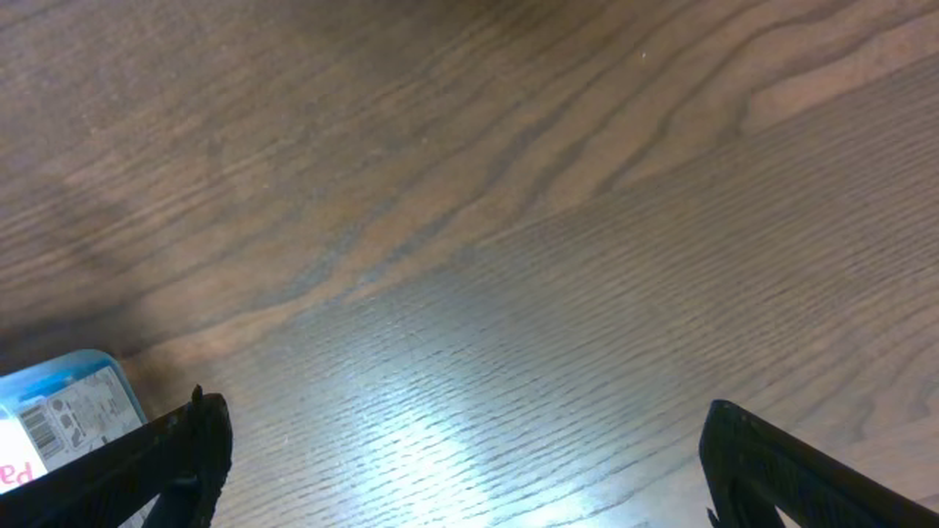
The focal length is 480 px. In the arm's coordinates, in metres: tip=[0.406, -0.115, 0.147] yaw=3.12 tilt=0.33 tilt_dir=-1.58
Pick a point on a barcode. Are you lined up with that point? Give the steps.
Barcode: pixel (40, 431)
Where the gripper would land: (468, 298)
Error right in the image ≈ -0.188 m
Error up in the image ≈ -0.053 m
Image right, in the arm's axes = (cos(yaw), sin(yaw)) = (cos(3.12), sin(3.12)) = (-1.000, 0.022)
Image up, in the arm's axes = (-sin(yaw), cos(yaw)) = (-0.022, -1.000)
Move = error right × image right + error up × image up = -0.188 × (-1.000, 0.022) + (-0.053) × (-0.022, -1.000) = (0.189, 0.049) m
Target = tip + move = (0.406, -0.115) + (0.189, 0.049) = (0.595, -0.066) m
Distance to move = √(0.189² + 0.049²) = 0.195 m
Lined up (within 0.02 m)? 0.195 ≥ 0.02, so no
